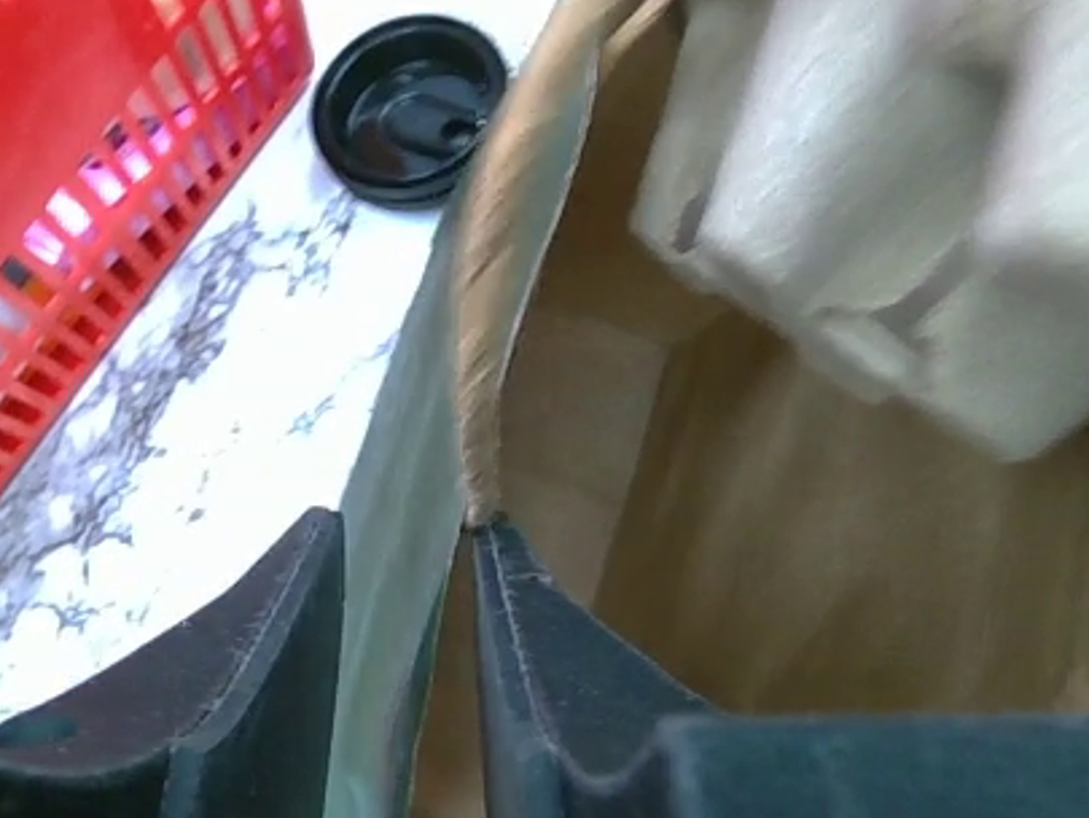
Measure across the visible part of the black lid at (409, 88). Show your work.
Real size: about 8.9 cm
Endpoints: (359, 195), (443, 18)
Apparent size = sqrt((443 - 359)^2 + (195 - 18)^2) = 196 px
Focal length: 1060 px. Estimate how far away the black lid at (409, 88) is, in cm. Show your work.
Distance from the camera = focal length * real size / apparent size = 1060 * 8.9 / 196 = 48.1 cm
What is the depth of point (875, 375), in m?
0.150
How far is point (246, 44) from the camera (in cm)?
43.3
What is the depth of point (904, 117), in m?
0.128
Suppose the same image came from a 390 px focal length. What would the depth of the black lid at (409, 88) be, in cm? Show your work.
Distance from the camera = focal length * real size / apparent size = 390 * 8.9 / 196 = 17.7 cm
